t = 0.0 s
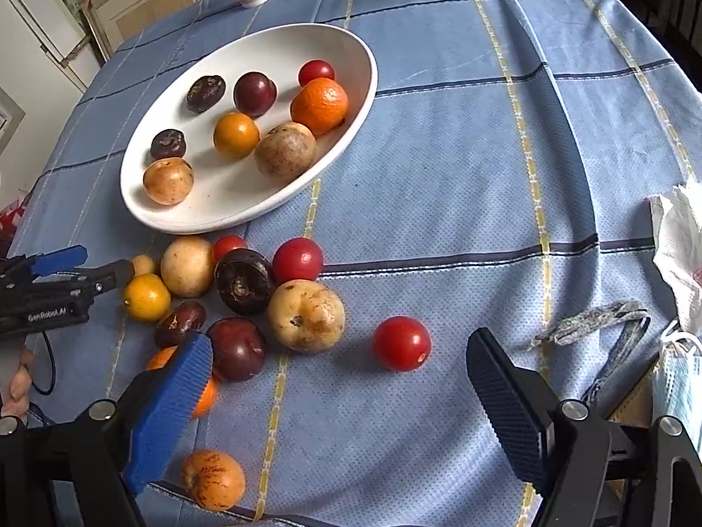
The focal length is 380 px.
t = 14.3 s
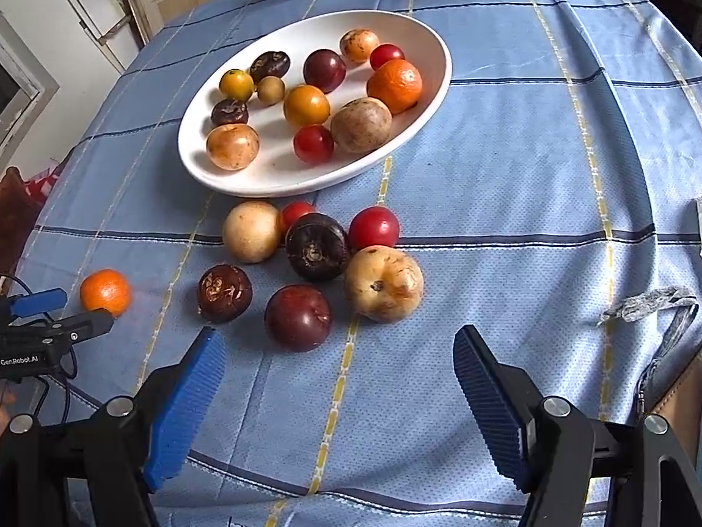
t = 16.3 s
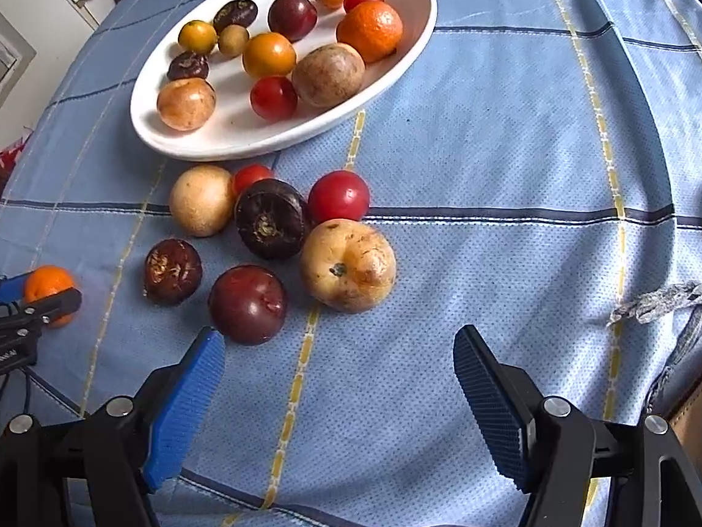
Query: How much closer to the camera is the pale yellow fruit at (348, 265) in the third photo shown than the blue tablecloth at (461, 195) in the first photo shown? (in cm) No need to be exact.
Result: 8 cm
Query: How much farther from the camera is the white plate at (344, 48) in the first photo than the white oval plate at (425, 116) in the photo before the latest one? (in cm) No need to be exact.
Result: 7 cm
